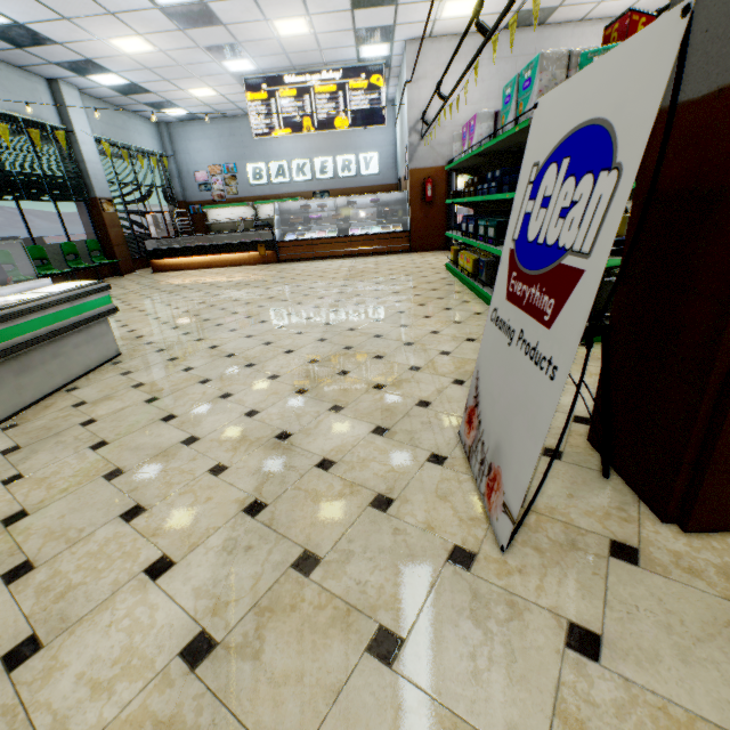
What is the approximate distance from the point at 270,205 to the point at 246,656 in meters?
16.4

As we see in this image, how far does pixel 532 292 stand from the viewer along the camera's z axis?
144cm

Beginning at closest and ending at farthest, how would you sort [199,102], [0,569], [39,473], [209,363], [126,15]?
1. [0,569]
2. [39,473]
3. [209,363]
4. [126,15]
5. [199,102]

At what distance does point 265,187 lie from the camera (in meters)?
15.1

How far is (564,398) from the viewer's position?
2.52m

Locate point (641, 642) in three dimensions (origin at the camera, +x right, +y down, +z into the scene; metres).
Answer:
(0.86, 0.87, 1.14)

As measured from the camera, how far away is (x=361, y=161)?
14.6m

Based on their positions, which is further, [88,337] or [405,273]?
[405,273]

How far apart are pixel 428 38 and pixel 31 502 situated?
456 inches

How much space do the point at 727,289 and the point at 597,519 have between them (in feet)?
3.31

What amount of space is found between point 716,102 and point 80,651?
279 cm

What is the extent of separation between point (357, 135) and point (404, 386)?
14650 mm

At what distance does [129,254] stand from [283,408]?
39.4 ft

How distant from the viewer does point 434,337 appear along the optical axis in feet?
12.8

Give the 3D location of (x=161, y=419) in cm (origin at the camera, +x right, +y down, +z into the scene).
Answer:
(-151, 40, 270)

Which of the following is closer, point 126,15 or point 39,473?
point 39,473

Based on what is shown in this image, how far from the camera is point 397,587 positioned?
1363 millimetres

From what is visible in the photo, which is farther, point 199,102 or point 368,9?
point 199,102

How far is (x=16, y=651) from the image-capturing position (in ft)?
4.13

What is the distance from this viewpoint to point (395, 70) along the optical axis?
10.8 metres

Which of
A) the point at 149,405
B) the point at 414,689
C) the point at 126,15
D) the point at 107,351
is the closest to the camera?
the point at 414,689

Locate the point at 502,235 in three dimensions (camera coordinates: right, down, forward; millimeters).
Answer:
(1728, -1628, 4590)

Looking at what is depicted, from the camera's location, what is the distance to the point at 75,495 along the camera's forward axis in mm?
1987
